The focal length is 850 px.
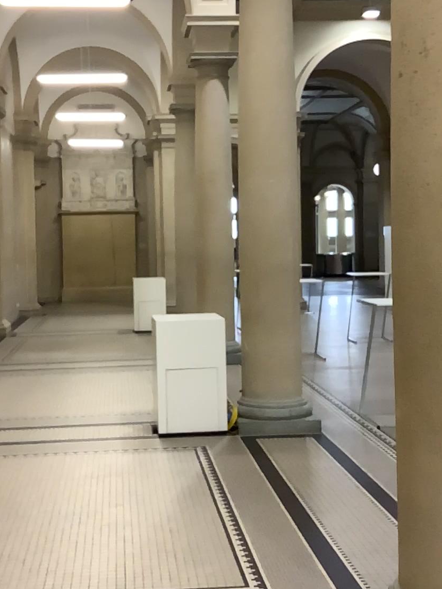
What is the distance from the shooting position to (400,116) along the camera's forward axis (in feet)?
10.8

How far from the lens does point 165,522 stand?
4.99 metres

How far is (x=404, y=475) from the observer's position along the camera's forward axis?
3.37m

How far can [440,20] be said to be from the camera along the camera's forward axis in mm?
3174

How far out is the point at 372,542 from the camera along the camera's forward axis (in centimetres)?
460

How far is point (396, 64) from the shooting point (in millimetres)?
3330

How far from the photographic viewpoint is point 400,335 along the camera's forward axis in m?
3.37

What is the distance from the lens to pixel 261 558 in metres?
4.44

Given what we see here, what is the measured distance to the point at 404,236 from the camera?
3330 millimetres
